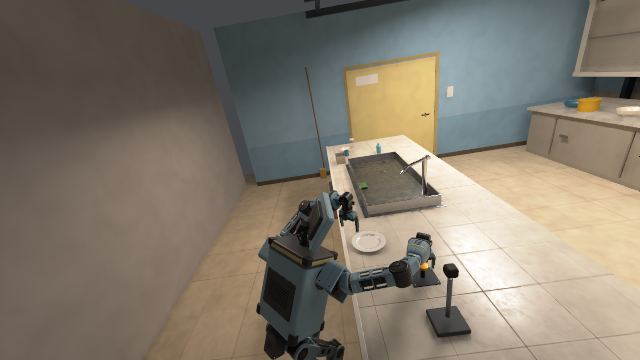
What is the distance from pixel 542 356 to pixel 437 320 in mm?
402

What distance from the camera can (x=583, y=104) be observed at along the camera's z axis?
156.89 inches

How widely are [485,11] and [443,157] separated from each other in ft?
9.11

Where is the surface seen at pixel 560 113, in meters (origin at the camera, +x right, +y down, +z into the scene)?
(4.118, -1.139, 4.204)

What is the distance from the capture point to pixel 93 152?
2.09m

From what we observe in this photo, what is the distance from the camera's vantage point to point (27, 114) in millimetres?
1659

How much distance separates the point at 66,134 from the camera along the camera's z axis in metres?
1.89

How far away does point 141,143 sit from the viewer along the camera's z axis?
8.700ft

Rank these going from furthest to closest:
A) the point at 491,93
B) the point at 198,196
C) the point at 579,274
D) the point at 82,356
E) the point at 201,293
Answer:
the point at 491,93 → the point at 198,196 → the point at 201,293 → the point at 82,356 → the point at 579,274

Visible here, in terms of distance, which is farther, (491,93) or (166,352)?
(491,93)

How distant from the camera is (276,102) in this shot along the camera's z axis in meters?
5.01

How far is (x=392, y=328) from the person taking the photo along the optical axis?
4.074 ft

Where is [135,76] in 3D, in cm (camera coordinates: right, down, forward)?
(-204.1, -114.5, 271.6)

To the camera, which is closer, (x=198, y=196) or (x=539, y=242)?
(x=539, y=242)

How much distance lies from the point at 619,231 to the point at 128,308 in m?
5.14

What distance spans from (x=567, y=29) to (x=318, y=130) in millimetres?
5043

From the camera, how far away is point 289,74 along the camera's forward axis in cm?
480.7

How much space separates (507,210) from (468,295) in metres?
1.01

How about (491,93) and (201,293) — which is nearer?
(201,293)

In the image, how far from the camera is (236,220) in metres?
4.37

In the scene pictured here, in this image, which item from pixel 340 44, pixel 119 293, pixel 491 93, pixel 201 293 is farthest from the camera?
pixel 491 93

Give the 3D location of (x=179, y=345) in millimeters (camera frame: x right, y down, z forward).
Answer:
(-1332, 1569, 2327)

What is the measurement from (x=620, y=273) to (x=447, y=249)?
2066 mm
